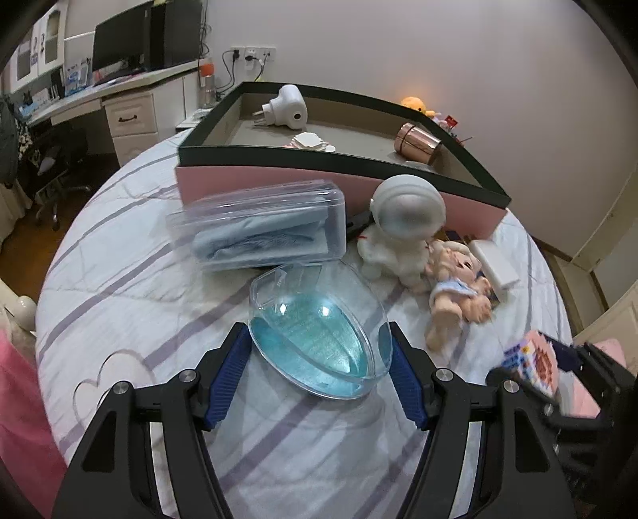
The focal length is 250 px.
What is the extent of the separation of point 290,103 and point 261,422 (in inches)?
12.06

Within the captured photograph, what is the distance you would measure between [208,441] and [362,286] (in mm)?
116

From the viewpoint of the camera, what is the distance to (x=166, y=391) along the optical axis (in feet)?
0.207

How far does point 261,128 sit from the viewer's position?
0.277 metres

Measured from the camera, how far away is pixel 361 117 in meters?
0.316

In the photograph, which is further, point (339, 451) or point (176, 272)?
point (176, 272)

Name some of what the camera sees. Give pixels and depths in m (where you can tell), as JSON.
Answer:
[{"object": "copper cup", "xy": [417, 143], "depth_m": 0.260}, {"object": "doll", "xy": [458, 284], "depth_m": 0.129}, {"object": "monitor", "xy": [120, 47]}, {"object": "striped bedsheet", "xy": [120, 286], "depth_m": 0.118}]

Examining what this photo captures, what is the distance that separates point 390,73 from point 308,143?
1.215 metres

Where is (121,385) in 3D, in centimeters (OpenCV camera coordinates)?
(-6.9, 4.4, 6.0)

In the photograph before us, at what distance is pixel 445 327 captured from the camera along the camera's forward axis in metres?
0.119

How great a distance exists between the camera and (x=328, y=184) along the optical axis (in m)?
0.134

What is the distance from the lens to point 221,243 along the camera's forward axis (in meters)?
0.118

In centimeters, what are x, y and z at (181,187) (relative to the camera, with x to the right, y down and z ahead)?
(-8.9, -5.1, 14.4)

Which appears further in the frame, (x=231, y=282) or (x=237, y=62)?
(x=237, y=62)

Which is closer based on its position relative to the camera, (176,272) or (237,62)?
(176,272)

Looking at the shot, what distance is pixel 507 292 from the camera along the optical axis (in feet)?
0.562

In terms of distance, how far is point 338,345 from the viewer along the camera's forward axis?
0.369 ft

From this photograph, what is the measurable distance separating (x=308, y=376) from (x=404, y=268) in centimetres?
8.7
